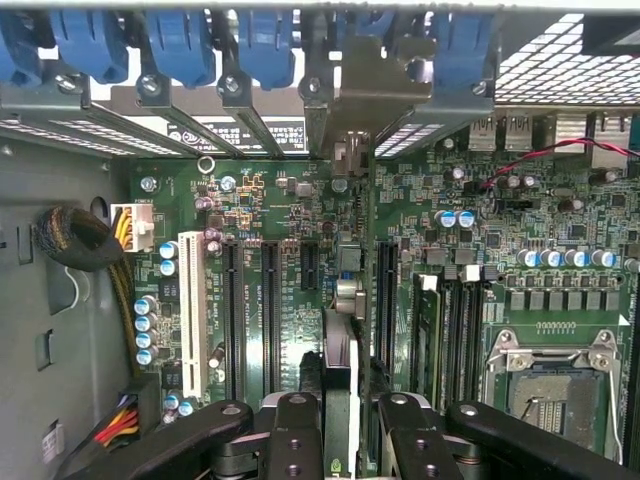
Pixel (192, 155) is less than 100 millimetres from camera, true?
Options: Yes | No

No

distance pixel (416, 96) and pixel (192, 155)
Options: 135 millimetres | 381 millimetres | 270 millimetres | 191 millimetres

135 millimetres

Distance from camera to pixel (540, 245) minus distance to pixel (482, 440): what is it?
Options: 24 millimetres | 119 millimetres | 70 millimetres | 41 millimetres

119 millimetres

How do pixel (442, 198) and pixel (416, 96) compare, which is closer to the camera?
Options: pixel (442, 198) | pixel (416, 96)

pixel (416, 96)

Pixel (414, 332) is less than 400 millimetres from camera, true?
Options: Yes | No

Yes

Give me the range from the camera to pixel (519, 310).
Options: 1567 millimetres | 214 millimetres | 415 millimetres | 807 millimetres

214 millimetres

